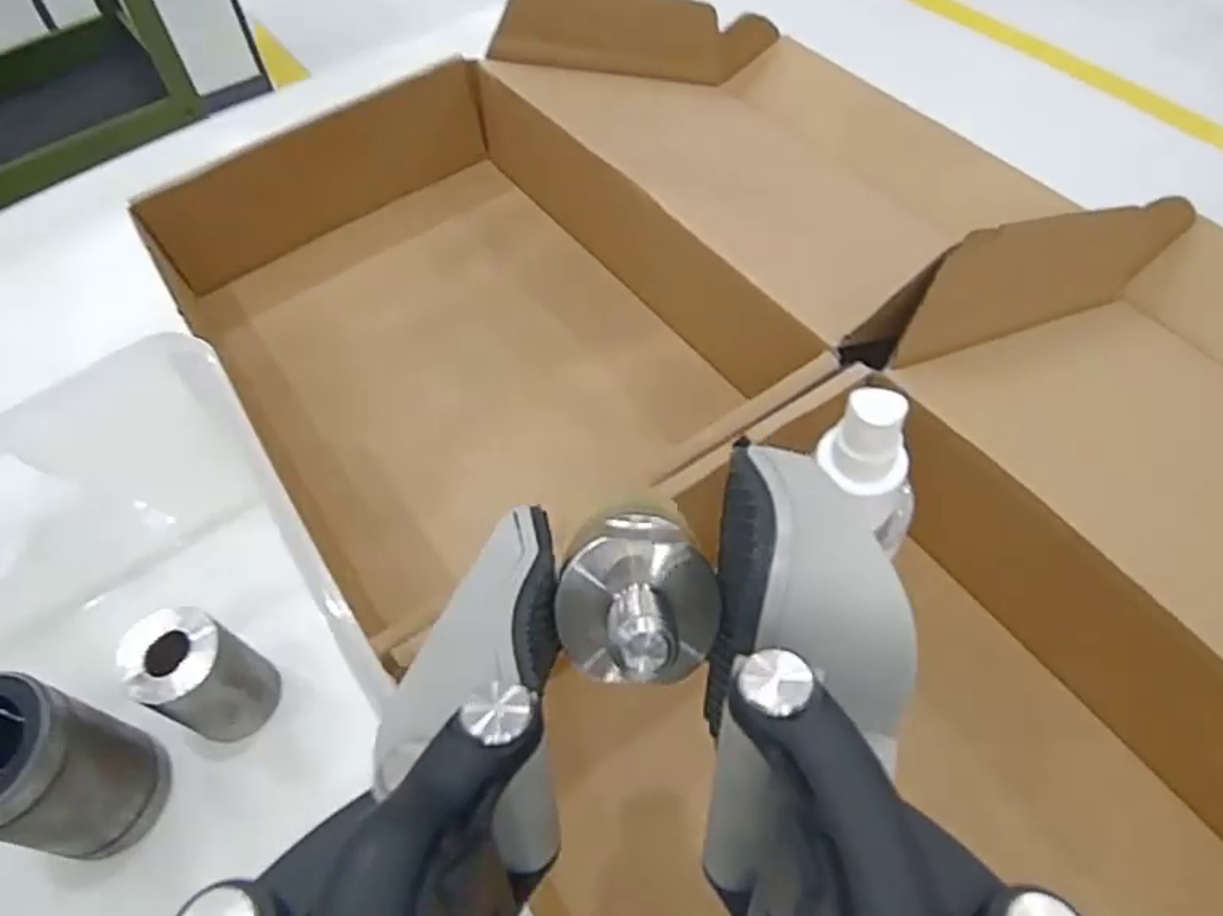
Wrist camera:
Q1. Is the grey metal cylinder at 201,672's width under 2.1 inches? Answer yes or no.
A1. Yes

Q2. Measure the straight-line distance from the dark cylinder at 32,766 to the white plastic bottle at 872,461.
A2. Around 10.9 inches.

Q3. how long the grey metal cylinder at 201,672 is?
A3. Approximately 2.4 inches.

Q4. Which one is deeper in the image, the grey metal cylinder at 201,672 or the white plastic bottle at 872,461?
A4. The grey metal cylinder, I'd say.

